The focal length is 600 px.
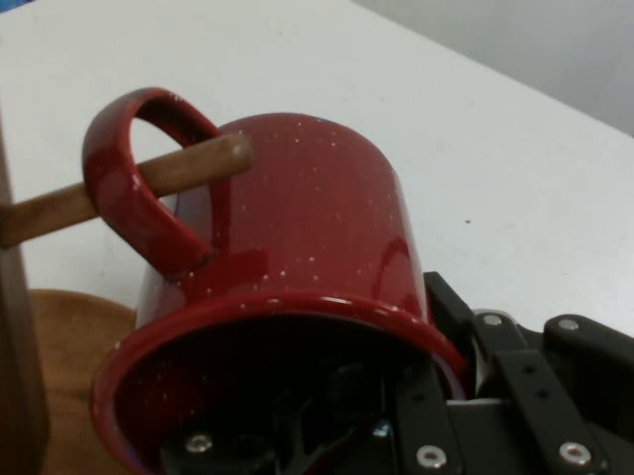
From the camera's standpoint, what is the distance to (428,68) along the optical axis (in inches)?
19.94

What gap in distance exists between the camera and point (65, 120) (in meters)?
0.350

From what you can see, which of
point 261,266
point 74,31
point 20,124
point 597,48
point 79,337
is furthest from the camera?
point 597,48

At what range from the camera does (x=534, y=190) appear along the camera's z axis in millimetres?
413

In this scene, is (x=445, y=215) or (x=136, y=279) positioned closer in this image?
(x=136, y=279)

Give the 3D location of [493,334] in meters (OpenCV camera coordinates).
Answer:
(0.041, 0.023, 0.140)

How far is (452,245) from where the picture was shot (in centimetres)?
35.6

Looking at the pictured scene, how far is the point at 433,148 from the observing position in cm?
42.4

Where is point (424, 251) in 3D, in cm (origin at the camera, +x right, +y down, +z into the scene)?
(6.2, 0.9, 34.9)

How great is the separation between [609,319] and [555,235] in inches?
2.60

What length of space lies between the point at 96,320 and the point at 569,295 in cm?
25.3

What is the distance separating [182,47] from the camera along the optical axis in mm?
443

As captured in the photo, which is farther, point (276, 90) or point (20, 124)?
point (276, 90)

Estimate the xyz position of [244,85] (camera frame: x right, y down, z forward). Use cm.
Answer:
(-5.2, -10.8, 42.6)

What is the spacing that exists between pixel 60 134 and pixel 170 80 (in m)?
0.097

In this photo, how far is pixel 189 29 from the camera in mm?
463

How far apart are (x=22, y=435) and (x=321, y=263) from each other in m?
0.119

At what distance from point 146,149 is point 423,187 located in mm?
175

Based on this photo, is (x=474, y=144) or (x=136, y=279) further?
(x=474, y=144)

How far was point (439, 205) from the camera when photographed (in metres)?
0.381

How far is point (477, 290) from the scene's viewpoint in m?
0.335

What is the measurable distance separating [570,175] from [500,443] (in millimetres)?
370

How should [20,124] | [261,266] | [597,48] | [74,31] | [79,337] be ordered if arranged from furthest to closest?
[597,48] > [74,31] > [20,124] > [79,337] > [261,266]
